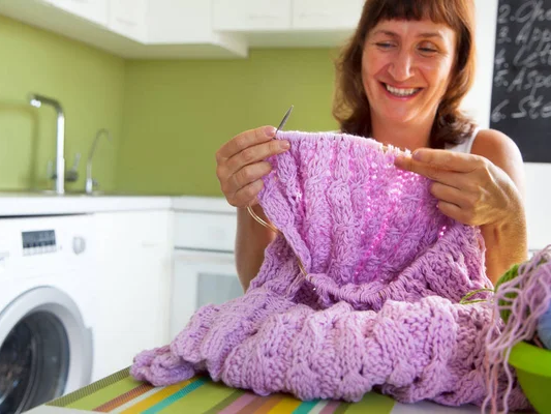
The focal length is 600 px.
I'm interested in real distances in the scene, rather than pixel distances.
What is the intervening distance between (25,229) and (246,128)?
1.49 meters

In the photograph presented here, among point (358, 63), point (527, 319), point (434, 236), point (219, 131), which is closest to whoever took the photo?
point (527, 319)

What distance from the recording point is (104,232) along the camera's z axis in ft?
6.65

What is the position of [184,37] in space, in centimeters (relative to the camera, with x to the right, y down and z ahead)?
(-39, -73, 260)

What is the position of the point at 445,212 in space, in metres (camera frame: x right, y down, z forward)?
(0.20, 0.01, 0.73)

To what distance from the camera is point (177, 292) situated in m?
2.43

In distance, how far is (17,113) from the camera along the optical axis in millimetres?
2308

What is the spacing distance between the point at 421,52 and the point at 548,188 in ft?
4.38

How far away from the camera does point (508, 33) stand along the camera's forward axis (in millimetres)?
2242

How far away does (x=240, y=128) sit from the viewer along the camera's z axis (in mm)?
2931

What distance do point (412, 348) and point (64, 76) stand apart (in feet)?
7.84

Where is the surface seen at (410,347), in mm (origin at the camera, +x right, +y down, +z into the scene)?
(122, 126, 544)

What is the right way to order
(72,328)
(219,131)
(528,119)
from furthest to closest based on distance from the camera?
1. (219,131)
2. (528,119)
3. (72,328)

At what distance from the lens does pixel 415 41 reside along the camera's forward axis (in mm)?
1072

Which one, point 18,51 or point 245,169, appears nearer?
point 245,169

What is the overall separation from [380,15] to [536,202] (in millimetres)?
1338

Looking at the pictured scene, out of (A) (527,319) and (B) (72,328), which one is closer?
(A) (527,319)

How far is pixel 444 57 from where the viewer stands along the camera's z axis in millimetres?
1083

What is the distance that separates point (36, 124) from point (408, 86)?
1799 millimetres

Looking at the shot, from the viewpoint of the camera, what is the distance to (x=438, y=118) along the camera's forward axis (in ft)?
3.97

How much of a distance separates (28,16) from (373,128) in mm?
1588

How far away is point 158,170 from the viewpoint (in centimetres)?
305

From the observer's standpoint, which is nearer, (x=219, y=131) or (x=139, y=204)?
(x=139, y=204)
